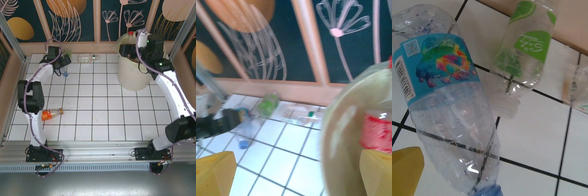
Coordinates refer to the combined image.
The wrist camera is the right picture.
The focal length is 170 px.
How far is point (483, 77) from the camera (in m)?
0.221
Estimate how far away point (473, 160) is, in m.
0.144
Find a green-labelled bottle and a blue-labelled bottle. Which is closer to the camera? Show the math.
Green-labelled bottle: at (523, 54), depth: about 18.1 cm
Blue-labelled bottle: at (440, 97), depth: about 13.5 cm
Depths: 13.5 < 18.1
Closer to the camera: blue-labelled bottle
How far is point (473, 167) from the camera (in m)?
0.144
